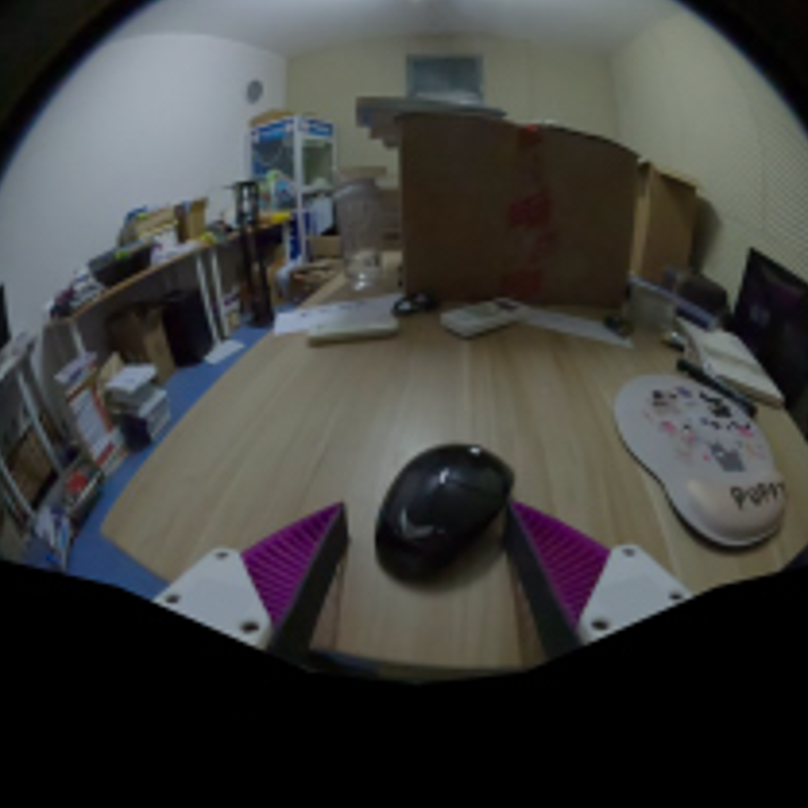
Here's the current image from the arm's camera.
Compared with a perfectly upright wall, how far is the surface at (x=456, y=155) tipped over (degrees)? 1°.
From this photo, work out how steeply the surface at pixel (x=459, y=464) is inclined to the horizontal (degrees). 4°.
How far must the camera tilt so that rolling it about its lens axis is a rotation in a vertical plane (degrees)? 36°.
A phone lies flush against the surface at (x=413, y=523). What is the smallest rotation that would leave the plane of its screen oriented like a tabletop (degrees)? 22°.
